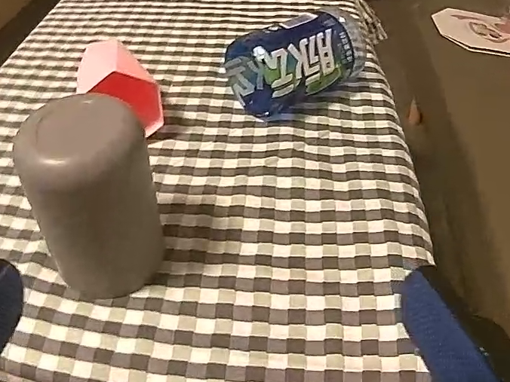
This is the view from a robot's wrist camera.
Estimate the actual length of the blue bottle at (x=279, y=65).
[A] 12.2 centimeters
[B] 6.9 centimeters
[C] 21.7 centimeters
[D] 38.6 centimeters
A
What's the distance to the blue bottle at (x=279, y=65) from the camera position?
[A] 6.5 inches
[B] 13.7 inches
B
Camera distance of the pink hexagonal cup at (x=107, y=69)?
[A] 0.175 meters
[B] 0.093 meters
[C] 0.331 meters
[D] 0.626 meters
C
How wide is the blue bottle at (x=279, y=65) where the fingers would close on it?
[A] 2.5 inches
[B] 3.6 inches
A
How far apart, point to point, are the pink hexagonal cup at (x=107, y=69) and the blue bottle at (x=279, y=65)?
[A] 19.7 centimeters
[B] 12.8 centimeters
B
